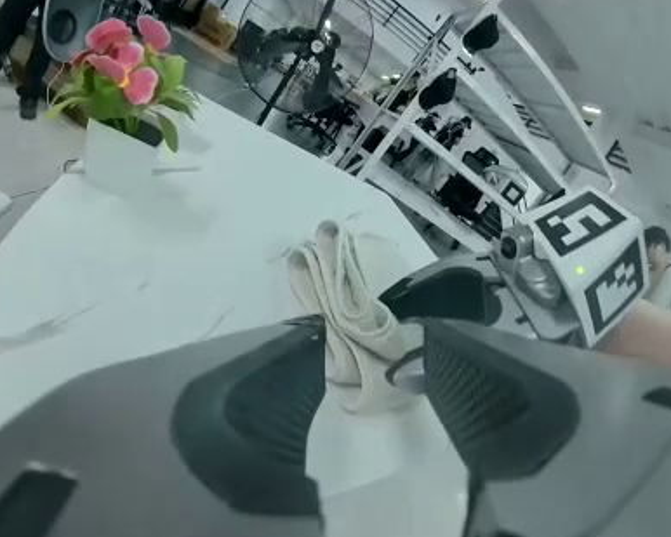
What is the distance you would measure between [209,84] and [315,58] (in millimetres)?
1585

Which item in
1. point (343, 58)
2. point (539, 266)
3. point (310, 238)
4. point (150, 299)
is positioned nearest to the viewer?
point (539, 266)

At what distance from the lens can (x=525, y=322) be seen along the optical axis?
152 mm

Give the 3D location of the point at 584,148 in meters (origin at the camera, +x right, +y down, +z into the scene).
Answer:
(2.039, -0.857, 1.414)

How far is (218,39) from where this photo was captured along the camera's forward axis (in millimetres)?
3558

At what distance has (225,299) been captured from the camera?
233mm

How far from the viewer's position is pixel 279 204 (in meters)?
0.400

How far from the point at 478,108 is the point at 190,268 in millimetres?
1934

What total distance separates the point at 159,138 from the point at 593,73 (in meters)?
3.279

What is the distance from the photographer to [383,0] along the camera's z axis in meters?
4.324

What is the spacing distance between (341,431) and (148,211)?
0.260 metres

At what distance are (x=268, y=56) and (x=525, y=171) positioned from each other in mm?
2422

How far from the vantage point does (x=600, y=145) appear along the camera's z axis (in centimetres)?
170.2

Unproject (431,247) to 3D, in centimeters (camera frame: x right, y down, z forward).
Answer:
(93.8, -17.9, 246.4)

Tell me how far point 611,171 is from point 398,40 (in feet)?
20.596

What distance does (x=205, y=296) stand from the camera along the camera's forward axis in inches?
8.75

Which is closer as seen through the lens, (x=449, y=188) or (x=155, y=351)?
(x=155, y=351)

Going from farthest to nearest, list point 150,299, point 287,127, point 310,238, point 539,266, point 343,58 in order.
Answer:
1. point 287,127
2. point 343,58
3. point 310,238
4. point 150,299
5. point 539,266

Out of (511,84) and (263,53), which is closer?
(263,53)

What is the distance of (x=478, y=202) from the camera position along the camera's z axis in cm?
276.9

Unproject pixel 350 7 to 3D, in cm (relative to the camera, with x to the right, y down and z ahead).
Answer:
(3.3, -133.1, 92.9)

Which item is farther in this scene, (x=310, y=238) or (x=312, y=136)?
(x=312, y=136)

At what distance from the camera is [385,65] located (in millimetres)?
5255
